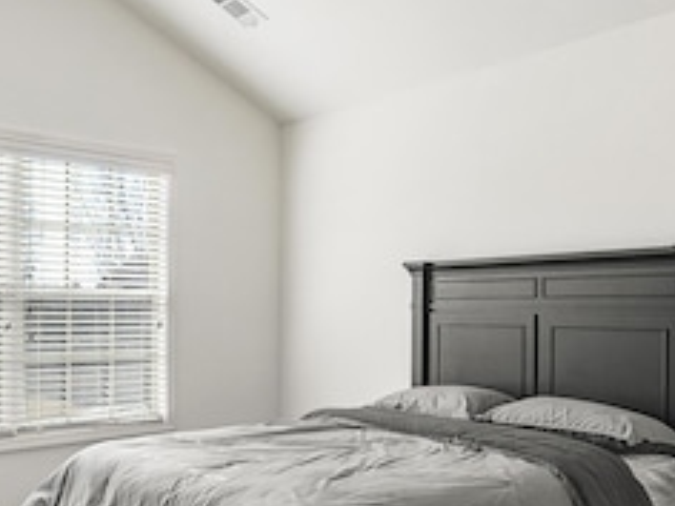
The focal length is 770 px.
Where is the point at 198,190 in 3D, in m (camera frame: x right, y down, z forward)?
(-0.90, -0.38, 4.83)

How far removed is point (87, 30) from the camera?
4.35 m

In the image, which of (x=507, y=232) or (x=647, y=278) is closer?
(x=647, y=278)

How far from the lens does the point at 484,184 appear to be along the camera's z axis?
4190mm

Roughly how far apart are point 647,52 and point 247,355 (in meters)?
2.89

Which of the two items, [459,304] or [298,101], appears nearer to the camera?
[459,304]

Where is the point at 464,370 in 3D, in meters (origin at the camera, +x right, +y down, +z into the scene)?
(0.64, 0.62, 4.03)

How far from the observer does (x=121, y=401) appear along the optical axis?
4.46 metres

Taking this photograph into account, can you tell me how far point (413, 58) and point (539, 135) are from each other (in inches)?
32.4

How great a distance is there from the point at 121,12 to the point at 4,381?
87.6 inches

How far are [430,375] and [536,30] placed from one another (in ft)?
5.94

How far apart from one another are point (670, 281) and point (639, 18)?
47.0 inches

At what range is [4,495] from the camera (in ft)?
12.7

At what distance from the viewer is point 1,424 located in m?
3.90

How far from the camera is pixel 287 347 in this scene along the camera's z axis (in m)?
5.19

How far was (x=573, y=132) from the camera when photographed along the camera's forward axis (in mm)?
3840

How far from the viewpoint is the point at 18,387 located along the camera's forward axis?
3.99 m

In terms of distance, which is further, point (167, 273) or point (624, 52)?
point (167, 273)

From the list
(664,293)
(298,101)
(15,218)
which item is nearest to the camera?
(664,293)

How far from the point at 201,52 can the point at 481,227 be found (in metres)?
2.04

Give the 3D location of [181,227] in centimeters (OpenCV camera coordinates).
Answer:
(-99, -15, 474)

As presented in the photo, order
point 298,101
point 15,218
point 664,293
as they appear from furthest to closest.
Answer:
point 298,101 > point 15,218 > point 664,293

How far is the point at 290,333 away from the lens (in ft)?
17.0
